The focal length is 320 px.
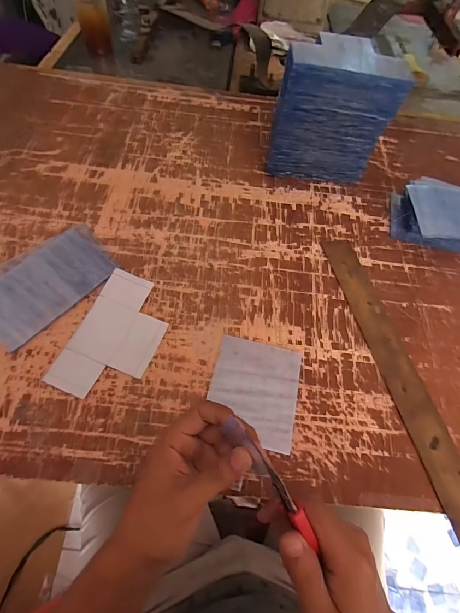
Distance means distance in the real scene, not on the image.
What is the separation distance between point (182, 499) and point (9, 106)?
0.785 meters

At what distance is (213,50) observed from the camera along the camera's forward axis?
89.1 cm

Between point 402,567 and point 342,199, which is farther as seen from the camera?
point 402,567

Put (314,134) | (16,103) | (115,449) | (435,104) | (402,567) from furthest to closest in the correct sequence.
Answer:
(402,567) > (435,104) > (16,103) > (314,134) > (115,449)

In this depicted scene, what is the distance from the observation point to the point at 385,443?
0.374 meters

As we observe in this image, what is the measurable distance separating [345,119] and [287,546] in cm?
57.2

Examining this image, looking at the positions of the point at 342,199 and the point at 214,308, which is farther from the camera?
the point at 342,199

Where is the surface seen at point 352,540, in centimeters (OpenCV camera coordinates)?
(9.0, 17.1, 23.3)

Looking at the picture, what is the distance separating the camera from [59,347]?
0.408m

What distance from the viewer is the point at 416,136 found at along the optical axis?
698 millimetres

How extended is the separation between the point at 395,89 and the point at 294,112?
0.143m

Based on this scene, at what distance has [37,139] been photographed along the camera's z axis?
1.951 feet

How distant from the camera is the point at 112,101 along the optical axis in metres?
0.675

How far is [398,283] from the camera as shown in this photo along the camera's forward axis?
1.595 feet

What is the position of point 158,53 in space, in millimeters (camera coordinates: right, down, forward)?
(-181, -644, 811)

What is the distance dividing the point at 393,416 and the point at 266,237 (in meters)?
0.309

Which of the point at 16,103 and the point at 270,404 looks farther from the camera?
the point at 16,103

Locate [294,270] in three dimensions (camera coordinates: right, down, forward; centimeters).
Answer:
(9.8, -5.4, 48.4)

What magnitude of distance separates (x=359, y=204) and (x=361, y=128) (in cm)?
12.0

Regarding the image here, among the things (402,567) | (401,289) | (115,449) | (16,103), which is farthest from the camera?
(402,567)

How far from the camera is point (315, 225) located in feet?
1.759

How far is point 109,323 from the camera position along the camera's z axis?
1.372 feet

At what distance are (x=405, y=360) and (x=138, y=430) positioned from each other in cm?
34.9
